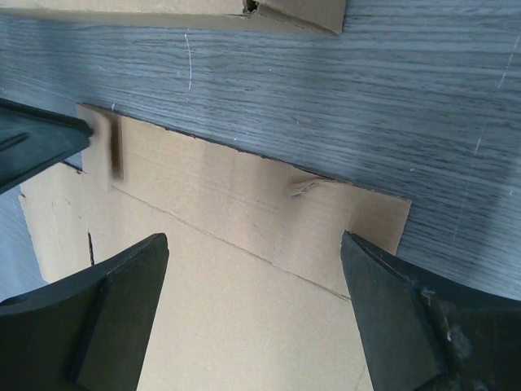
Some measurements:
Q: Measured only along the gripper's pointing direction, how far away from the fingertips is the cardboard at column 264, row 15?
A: 1.5 centimeters from the fingertips.
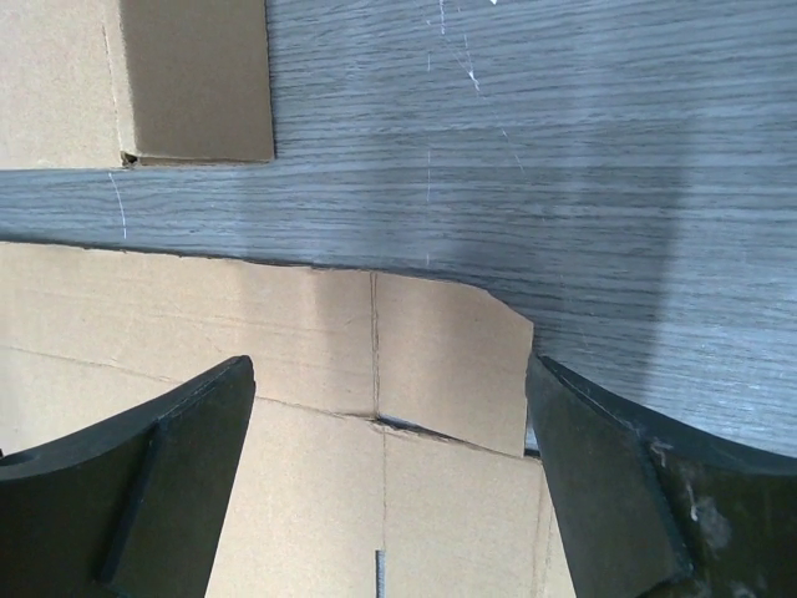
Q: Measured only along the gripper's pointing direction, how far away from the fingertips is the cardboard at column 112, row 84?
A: 4.0 centimeters from the fingertips.
